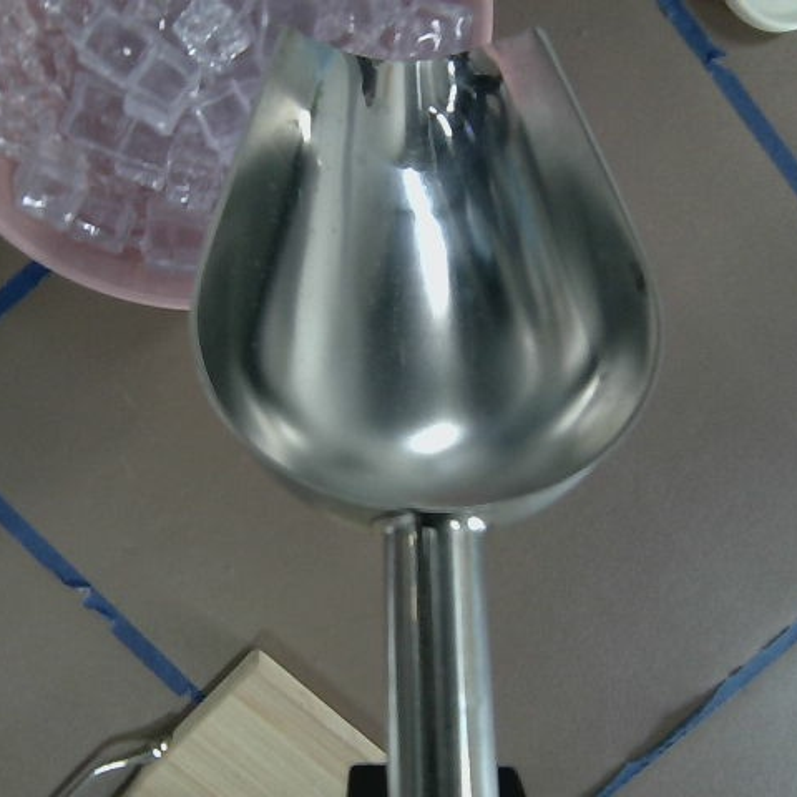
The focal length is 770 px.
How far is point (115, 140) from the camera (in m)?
0.29
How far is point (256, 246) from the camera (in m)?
0.15
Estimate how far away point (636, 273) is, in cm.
14.6
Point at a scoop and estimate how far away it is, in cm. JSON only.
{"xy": [424, 319], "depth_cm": 13.8}
